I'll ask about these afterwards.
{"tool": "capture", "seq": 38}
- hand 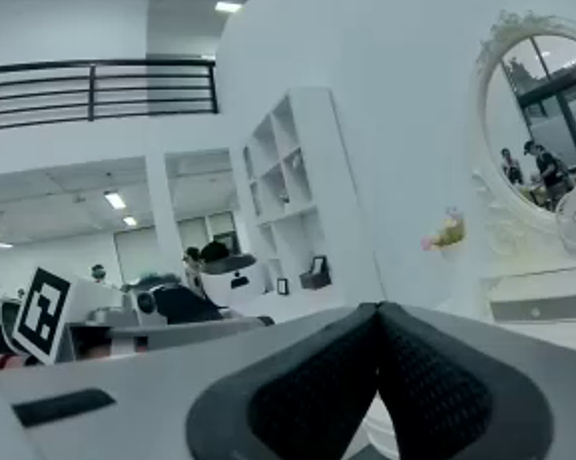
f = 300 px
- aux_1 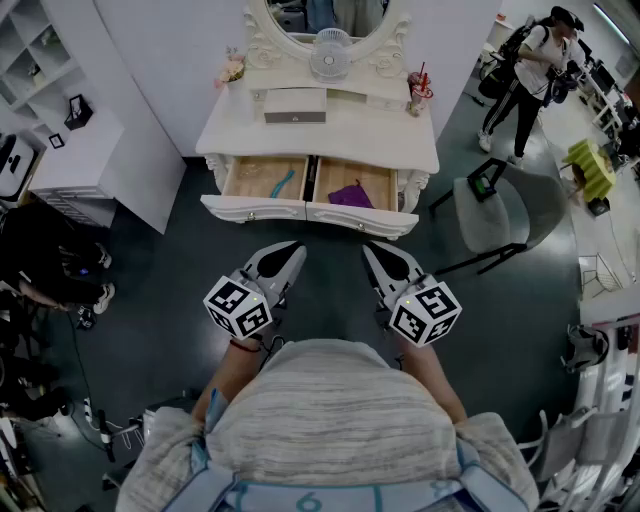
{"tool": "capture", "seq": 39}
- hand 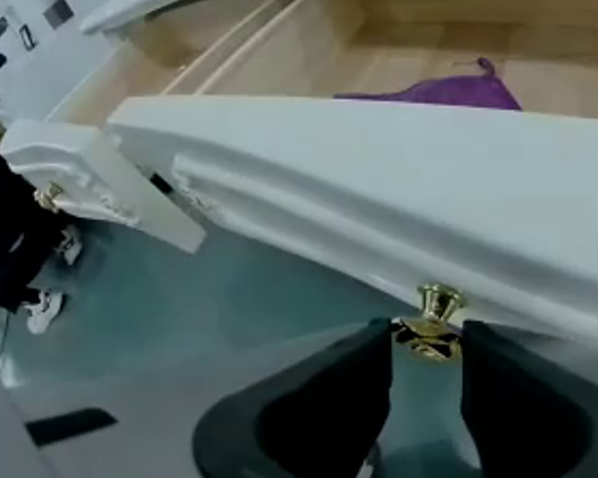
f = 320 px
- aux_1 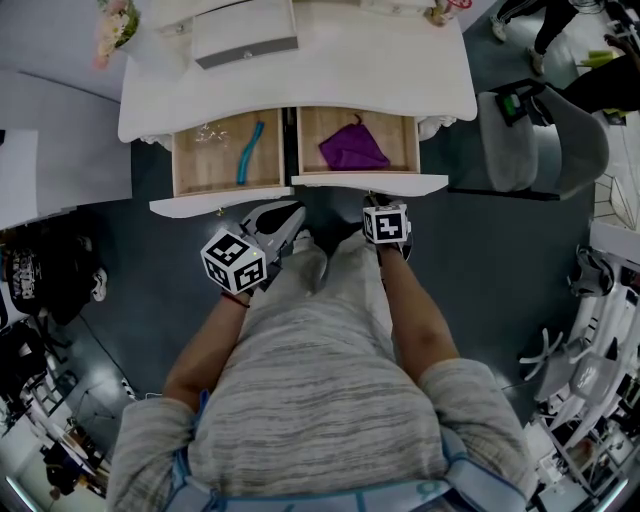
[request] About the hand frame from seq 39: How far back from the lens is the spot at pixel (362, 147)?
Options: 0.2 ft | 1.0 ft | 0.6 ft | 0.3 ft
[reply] 0.3 ft
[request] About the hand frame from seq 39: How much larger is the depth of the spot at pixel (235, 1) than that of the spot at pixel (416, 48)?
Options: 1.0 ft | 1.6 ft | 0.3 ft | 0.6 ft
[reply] 0.3 ft
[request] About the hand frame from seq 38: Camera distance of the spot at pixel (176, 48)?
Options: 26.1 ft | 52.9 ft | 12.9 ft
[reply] 12.9 ft
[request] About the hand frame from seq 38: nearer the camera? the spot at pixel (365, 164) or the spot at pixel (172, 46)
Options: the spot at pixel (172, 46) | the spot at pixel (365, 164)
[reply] the spot at pixel (365, 164)
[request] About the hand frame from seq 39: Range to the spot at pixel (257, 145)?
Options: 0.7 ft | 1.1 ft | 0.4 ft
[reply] 0.4 ft
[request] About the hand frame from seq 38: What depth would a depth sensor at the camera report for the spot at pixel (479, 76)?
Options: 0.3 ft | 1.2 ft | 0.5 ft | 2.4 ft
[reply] 2.4 ft
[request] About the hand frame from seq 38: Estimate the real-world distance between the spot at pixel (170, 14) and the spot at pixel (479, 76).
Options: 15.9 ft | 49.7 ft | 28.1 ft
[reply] 15.9 ft
